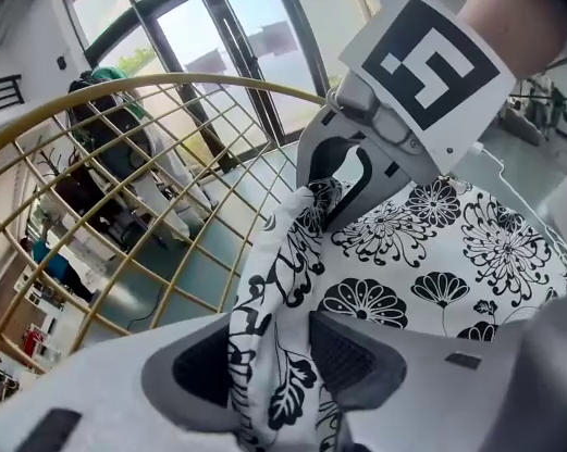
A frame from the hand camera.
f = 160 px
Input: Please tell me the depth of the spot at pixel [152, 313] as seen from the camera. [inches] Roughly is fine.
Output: 32 in
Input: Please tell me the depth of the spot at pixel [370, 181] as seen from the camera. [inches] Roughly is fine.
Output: 5 in
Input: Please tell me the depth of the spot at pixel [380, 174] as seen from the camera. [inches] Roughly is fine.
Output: 5 in
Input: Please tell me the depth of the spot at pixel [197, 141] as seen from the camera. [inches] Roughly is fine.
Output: 73 in
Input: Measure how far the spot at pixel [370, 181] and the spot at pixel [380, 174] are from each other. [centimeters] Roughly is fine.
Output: 1 cm
